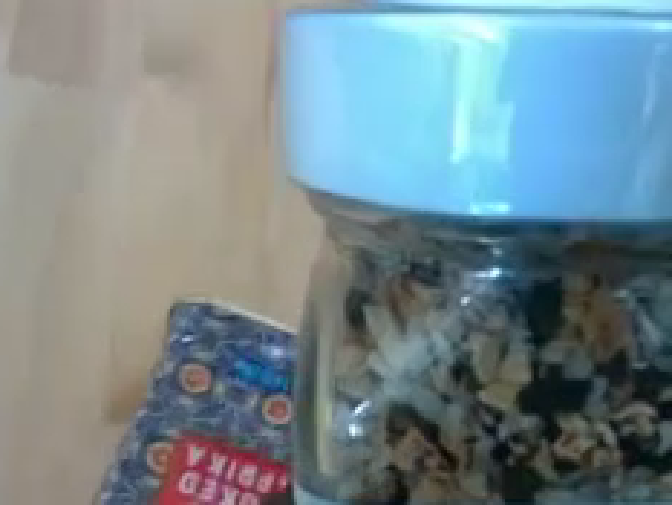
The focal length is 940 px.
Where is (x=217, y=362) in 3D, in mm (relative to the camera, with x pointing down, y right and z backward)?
(28, -29, -241)

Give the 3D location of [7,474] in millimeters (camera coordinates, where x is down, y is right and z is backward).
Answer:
(60, -88, -257)

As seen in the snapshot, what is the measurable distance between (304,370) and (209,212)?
255mm

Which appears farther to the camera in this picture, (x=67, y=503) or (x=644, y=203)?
(x=67, y=503)

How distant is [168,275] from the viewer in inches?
11.94

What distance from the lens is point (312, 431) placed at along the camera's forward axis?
0.219 feet

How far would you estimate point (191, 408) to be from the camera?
0.233 metres

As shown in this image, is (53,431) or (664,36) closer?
(664,36)

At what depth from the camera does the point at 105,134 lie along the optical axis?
0.328m

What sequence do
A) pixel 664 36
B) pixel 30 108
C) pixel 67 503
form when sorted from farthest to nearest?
1. pixel 30 108
2. pixel 67 503
3. pixel 664 36

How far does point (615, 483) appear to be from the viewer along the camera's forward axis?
60 mm

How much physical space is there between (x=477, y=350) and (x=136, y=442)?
0.581ft

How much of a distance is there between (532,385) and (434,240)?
12mm

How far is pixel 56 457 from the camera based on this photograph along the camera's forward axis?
26.2 cm

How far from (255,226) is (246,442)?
106 millimetres

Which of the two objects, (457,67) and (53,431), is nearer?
(457,67)

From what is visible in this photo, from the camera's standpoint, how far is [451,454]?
0.204 feet

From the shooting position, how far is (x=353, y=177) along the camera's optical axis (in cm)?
6.3

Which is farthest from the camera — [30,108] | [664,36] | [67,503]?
[30,108]

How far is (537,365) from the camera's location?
6.1 cm

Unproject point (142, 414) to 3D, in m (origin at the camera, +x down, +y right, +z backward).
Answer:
(0.040, -0.046, -0.229)

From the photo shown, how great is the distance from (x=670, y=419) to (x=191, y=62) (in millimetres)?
315
